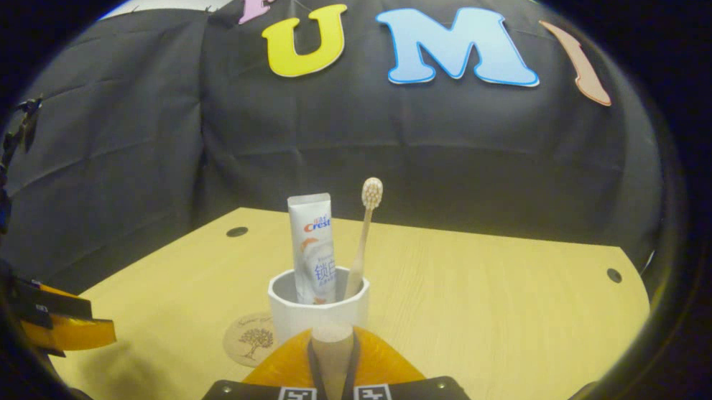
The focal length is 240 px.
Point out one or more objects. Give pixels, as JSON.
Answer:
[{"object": "cup", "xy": [316, 307]}, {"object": "coaster", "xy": [246, 340]}, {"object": "handle", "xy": [333, 343]}, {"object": "toothbrush", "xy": [365, 236]}, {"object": "toothpaste", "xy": [312, 246]}]

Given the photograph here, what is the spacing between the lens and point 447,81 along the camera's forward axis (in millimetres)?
430

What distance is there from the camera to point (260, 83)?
62.3 cm

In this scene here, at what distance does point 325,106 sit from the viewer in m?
0.572

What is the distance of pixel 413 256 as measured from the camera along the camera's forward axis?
0.372 meters

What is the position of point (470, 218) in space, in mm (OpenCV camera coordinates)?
(263, 37, 499)

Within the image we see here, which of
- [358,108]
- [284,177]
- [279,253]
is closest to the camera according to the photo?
[279,253]

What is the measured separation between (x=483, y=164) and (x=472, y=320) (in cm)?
37.4

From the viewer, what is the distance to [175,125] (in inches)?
27.25

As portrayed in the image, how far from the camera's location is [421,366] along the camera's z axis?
6.12 inches

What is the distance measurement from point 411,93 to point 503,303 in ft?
1.580

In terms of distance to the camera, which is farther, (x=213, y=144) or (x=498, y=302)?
(x=213, y=144)

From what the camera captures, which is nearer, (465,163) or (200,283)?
(200,283)

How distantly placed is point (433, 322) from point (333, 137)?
0.518 m

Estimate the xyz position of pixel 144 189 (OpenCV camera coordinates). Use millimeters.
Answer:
(-763, -90, 615)

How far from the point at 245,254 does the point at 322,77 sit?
1.718 ft

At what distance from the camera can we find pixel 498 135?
425mm

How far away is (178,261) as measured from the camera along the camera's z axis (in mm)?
364
